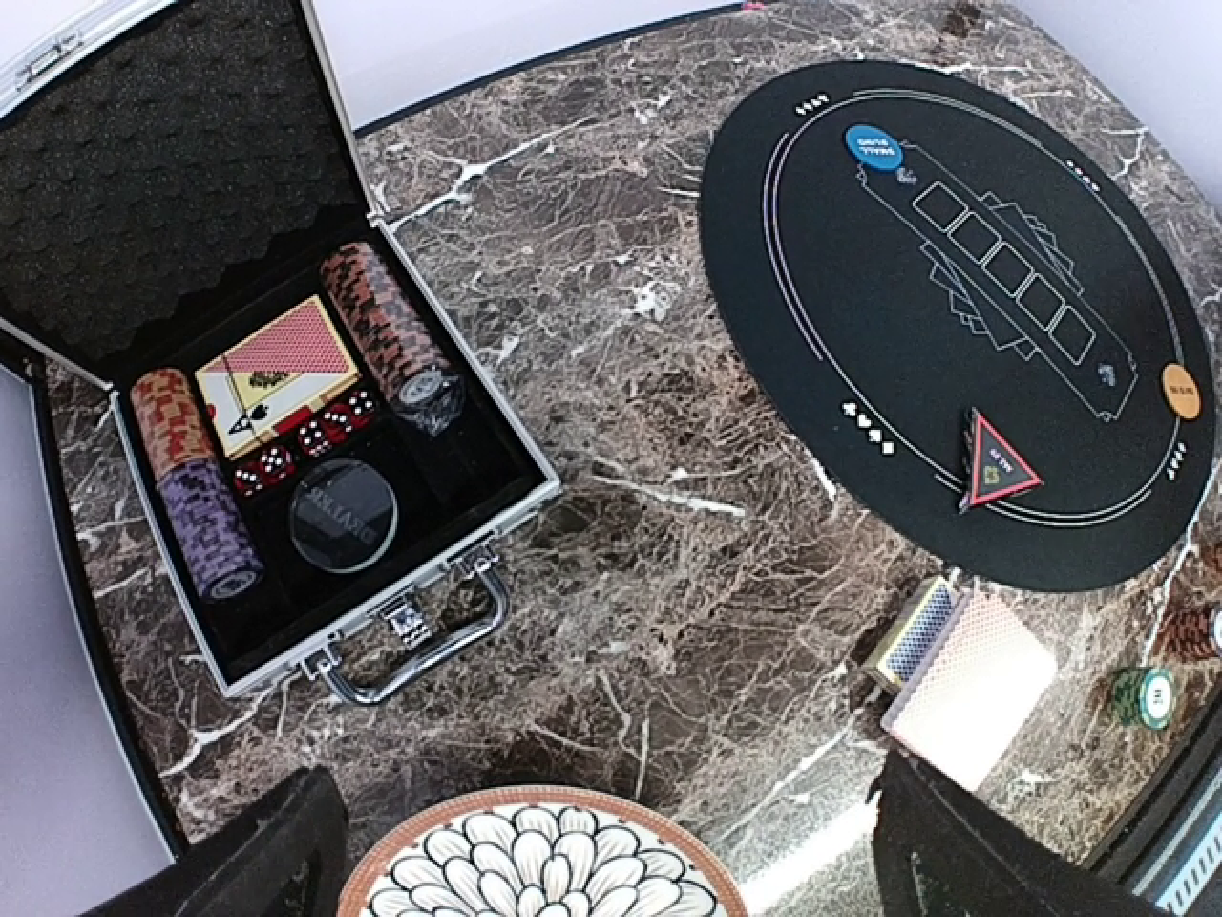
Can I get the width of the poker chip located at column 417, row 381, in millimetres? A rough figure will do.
36

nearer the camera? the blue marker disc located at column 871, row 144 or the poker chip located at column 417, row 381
poker chip

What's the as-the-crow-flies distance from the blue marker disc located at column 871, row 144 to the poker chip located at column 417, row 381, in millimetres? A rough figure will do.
395

